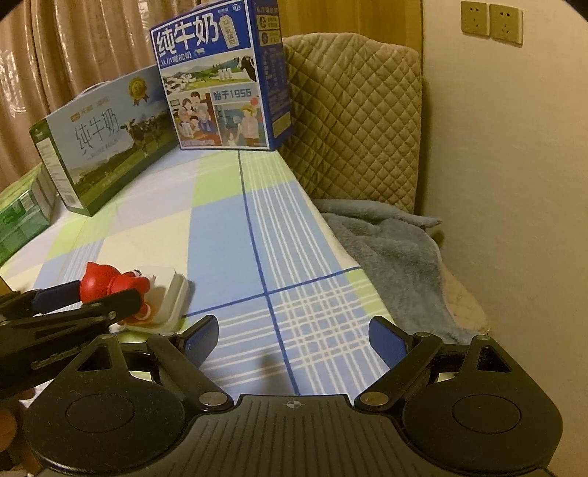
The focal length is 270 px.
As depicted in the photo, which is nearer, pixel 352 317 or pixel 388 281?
pixel 352 317

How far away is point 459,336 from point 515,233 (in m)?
0.286

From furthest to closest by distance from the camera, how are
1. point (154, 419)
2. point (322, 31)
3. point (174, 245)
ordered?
1. point (322, 31)
2. point (174, 245)
3. point (154, 419)

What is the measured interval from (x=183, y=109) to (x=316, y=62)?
0.283 meters

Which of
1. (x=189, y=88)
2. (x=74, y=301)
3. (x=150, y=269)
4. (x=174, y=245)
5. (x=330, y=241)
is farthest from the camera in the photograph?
(x=189, y=88)

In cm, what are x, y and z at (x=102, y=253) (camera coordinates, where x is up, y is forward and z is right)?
(0.1, 31.3, -26.5)

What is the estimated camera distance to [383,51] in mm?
468

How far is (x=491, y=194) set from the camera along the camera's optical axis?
0.529m

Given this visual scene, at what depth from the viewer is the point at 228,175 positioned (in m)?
0.410

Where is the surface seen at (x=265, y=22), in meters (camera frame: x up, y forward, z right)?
(0.363, 0.313, -0.045)

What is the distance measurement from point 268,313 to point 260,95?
1.116ft

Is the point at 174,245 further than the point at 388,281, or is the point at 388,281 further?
the point at 388,281

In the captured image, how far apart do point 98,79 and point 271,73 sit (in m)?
1.240

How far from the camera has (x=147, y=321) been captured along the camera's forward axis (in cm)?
20.3

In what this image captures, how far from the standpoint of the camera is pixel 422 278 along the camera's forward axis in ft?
1.832

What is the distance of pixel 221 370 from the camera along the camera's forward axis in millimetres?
196

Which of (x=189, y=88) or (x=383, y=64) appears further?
(x=383, y=64)

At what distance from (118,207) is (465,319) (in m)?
0.742

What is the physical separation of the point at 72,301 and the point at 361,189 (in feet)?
2.131

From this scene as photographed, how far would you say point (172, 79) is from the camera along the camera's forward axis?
1.310ft

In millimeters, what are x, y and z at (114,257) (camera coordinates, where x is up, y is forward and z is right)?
(-4, 304, -235)

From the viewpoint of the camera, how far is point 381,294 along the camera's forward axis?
526 mm

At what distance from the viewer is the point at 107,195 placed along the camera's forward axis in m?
0.412
